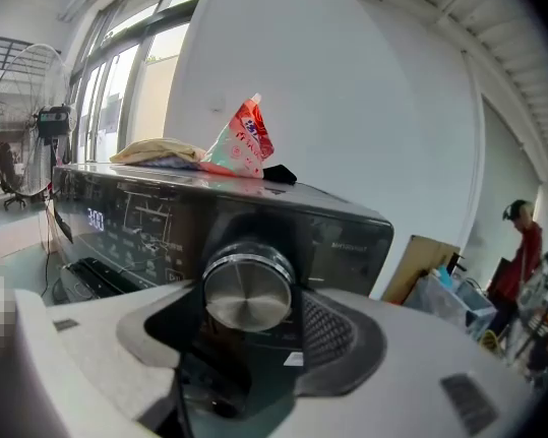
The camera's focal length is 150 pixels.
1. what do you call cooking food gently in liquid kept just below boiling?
simmering
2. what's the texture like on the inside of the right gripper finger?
it has a dark, bumpy grid-like texture.
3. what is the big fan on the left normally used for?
moving air to cool people down
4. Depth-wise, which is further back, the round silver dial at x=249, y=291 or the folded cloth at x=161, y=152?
folded cloth
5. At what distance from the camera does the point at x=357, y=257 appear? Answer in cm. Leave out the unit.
10.9
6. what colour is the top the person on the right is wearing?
red
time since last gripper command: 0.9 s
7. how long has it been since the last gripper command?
0.9 s
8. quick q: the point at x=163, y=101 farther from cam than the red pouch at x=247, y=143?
yes
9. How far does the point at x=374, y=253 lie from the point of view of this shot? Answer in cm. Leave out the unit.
11.0
